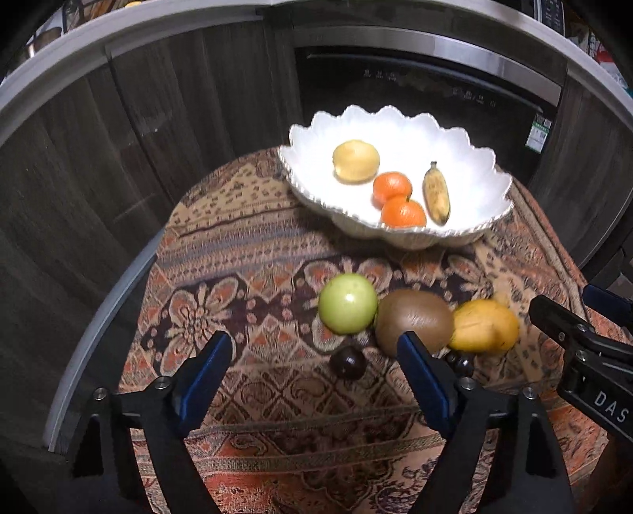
How broad is the apple @ 348,300 in centimeters?
Answer:
Approximately 4.6cm
What's the camera depth reading for the apple @ 348,300 in centimeters?
Answer:
Approximately 17.3cm
The small dark round fruit @ 348,363 — depth in centimeters?
Answer:
Approximately 16.2cm
